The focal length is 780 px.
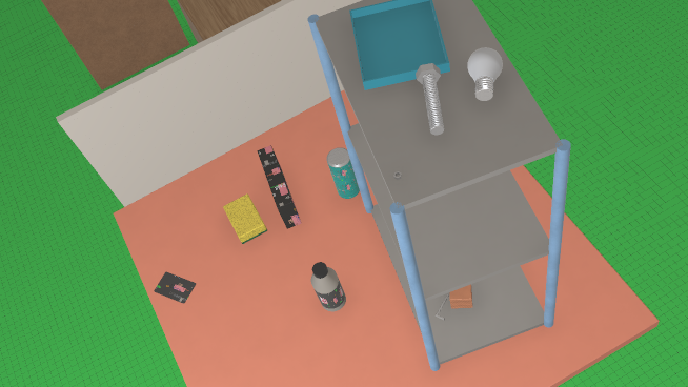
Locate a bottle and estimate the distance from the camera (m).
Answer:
(327, 287), 1.567 m

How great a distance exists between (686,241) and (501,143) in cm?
169.1

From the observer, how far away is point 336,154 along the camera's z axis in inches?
67.31

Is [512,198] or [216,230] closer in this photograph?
[512,198]

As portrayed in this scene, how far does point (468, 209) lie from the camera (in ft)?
4.51

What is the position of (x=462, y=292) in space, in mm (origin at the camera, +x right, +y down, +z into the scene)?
(236, 198, 1561)

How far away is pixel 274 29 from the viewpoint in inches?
80.12

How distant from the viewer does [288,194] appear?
5.668 ft

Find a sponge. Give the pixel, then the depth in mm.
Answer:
(245, 219), 1786 mm

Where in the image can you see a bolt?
[431,96]

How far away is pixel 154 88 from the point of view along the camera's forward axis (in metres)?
1.99

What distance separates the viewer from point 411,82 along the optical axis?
1.18 metres

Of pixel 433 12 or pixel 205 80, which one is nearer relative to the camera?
pixel 433 12

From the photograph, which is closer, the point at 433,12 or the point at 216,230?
the point at 433,12

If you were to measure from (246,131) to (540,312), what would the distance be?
3.459 feet

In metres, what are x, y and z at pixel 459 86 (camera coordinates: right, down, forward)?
(0.169, -0.156, 1.154)

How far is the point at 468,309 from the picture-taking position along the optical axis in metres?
1.59

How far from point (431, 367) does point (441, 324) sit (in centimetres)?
9.5

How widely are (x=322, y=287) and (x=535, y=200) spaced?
513 millimetres

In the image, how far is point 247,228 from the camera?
1.77m

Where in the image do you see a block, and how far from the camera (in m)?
(462,298), 1.555 m
